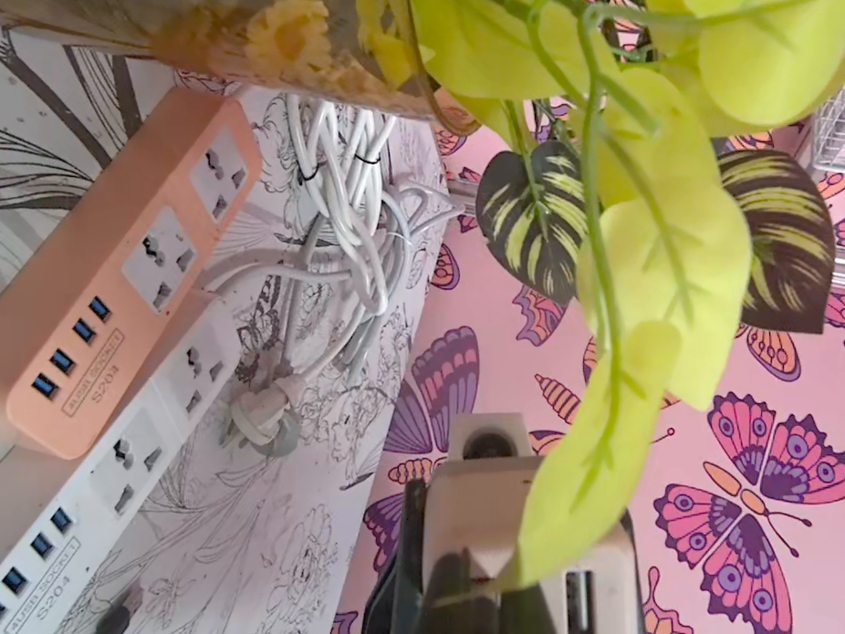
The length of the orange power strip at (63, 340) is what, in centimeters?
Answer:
15.5 centimeters
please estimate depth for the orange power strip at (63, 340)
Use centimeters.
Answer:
22.4 centimeters
